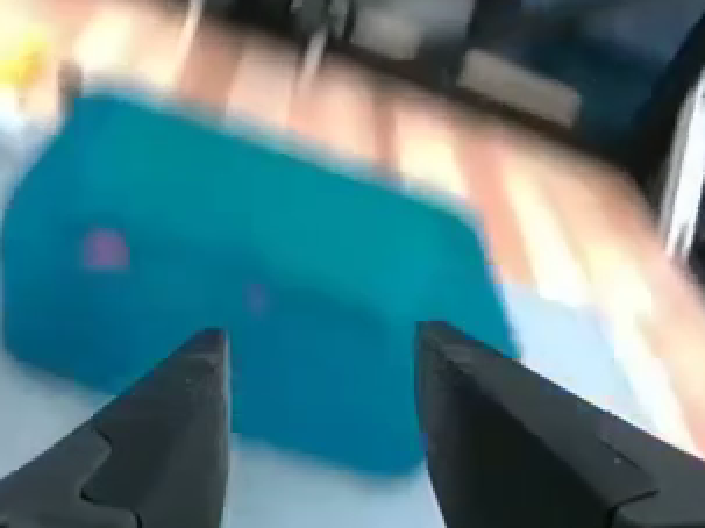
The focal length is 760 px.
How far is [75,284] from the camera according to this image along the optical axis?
0.761ft

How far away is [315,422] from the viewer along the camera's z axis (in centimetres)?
27.2

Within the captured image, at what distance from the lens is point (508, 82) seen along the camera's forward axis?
2.350ft

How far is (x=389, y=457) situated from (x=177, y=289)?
0.105 meters

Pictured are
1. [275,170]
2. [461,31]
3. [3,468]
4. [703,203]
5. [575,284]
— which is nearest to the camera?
[3,468]

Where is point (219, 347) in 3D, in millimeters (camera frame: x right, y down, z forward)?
(-17, 11, 97)

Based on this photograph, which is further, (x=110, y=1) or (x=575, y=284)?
(x=110, y=1)

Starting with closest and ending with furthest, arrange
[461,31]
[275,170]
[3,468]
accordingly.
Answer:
1. [3,468]
2. [275,170]
3. [461,31]

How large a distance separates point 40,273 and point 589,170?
0.588m

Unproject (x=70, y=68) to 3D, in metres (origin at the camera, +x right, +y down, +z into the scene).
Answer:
(-0.181, -0.126, 0.460)

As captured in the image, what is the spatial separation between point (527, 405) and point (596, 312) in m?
0.433

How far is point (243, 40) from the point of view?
2.054ft

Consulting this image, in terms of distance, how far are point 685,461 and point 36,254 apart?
0.201 metres

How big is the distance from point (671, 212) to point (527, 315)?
27.0cm

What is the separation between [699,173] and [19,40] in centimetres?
54.7

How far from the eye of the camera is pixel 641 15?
2.286 feet

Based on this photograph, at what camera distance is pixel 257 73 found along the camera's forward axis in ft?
1.906

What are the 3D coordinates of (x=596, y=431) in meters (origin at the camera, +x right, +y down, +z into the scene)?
(0.023, 0.016, 0.076)

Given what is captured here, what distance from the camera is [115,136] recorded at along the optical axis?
324 mm

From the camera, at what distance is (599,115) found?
742mm

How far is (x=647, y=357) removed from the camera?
1.569 ft

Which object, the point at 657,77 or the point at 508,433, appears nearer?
the point at 508,433

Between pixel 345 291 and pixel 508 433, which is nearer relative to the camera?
pixel 508 433
